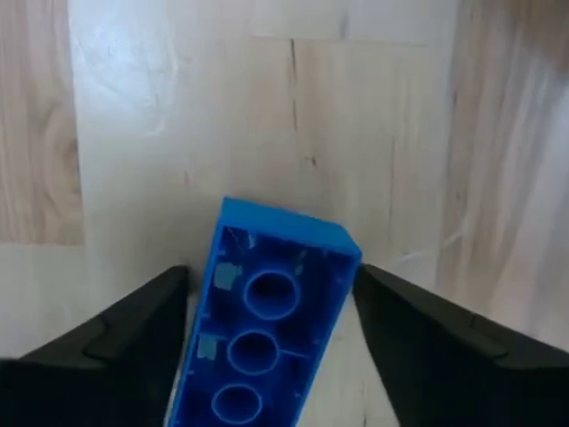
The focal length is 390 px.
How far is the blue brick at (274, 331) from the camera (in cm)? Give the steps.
Physical size ≈ 3.0 cm
Edge pixels: (197, 310), (326, 345)
Apparent size = √((326 − 197)² + (345 − 310)²) = 134 px
Distance from the camera = focal length × physical size / apparent size = 390 × 3.0 / 134 = 8.7 cm
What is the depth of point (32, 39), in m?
0.09
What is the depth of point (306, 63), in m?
0.09
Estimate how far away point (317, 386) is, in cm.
11.8
